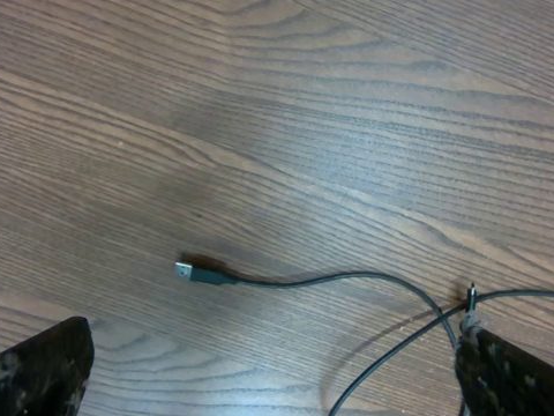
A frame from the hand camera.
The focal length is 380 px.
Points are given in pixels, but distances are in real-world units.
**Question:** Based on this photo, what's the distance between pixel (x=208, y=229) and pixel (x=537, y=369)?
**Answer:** 25.2 cm

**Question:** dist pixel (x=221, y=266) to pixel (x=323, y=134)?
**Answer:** 13.3 cm

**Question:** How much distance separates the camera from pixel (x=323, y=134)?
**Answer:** 29.6 cm

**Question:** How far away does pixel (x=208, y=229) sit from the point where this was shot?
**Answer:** 29.9 cm

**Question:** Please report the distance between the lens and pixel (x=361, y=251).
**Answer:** 30.4 cm

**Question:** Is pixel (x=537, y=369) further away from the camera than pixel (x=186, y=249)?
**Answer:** no

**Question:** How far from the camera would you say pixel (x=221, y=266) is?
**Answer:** 30.1 cm

